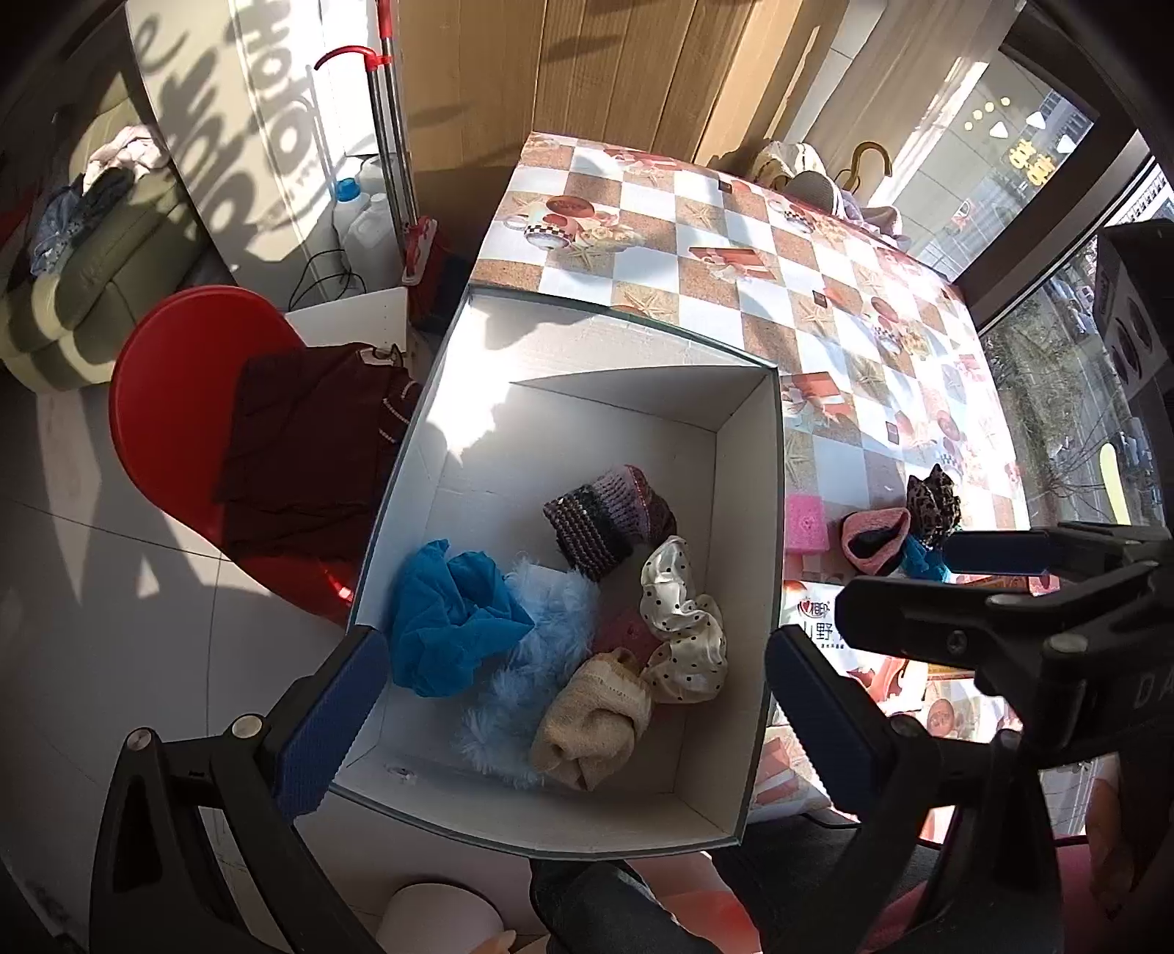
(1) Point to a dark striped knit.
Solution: <610, 514>
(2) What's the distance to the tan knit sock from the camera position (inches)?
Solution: 8.3
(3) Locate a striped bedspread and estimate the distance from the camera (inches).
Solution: not in frame
